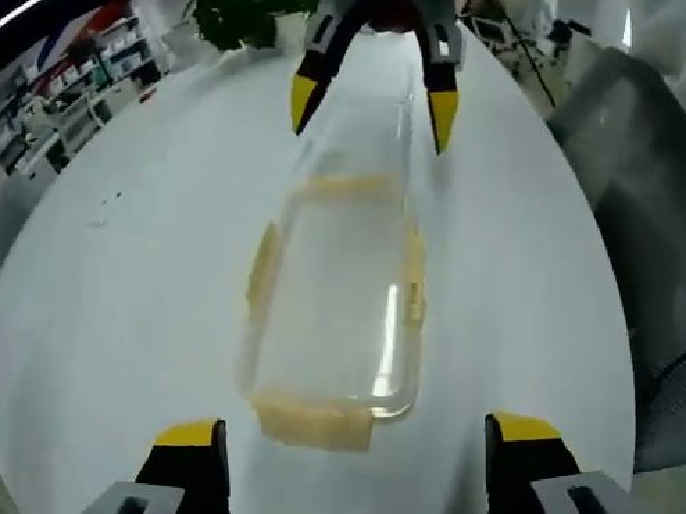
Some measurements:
the spot at pixel (x=382, y=39) or the white table located at (x=114, y=297) in front: white table located at (x=114, y=297)
the spot at pixel (x=395, y=257) or the spot at pixel (x=404, y=43) in front: spot at pixel (x=395, y=257)
the spot at pixel (x=590, y=217) or the spot at pixel (x=546, y=139) in front: spot at pixel (x=590, y=217)
